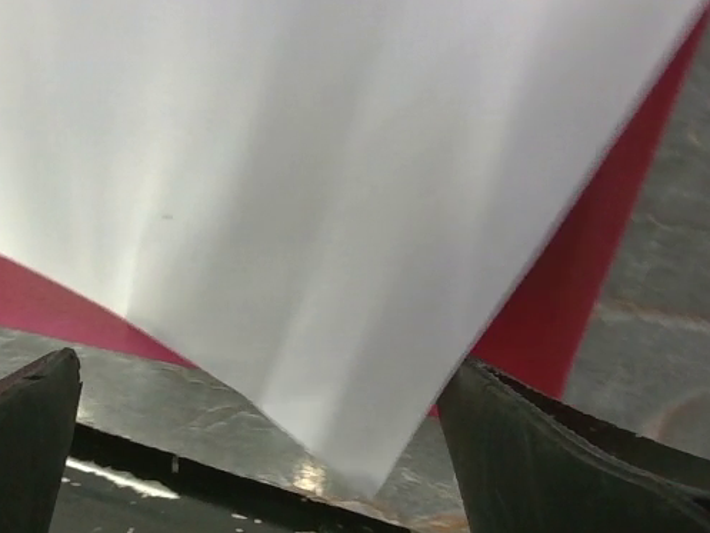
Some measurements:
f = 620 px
1. What's the range from the camera to point (x=210, y=7)?
(A) 14.1 centimetres (B) 30.6 centimetres
A
2. So how far away from us is point (x=290, y=349) in this picture?
(A) 10.0 centimetres (B) 17.0 centimetres (C) 29.0 centimetres
B
3. How far off is point (x=506, y=105) from whoever took this picture?
(A) 32.0 centimetres (B) 14.8 centimetres
B
4. Could you estimate how far point (x=335, y=79) is from the camera?
(A) 10.0 centimetres (B) 14.6 centimetres
B
